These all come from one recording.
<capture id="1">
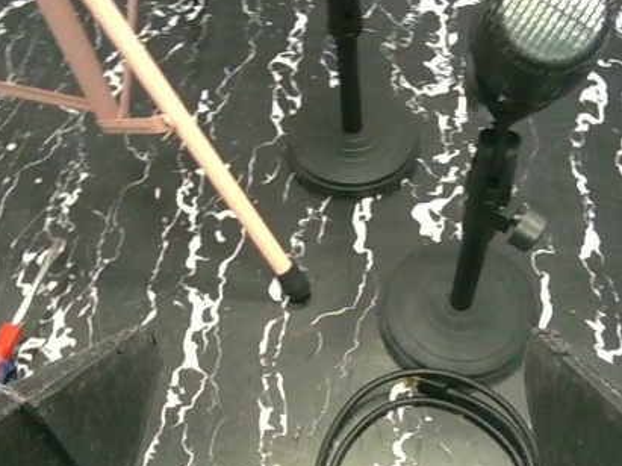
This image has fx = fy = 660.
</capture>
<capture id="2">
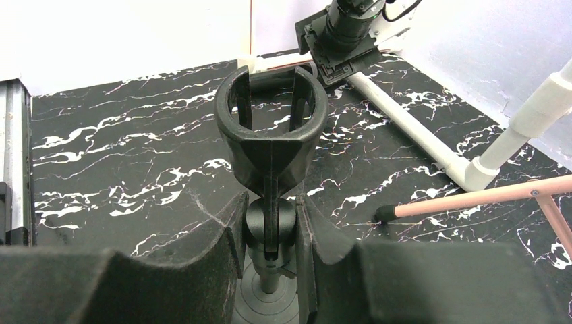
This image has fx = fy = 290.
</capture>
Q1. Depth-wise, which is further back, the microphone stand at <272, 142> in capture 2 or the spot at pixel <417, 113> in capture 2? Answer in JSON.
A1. {"result": "spot at pixel <417, 113> in capture 2"}

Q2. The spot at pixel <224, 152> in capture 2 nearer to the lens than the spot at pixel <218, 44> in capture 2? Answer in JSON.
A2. {"result": true}

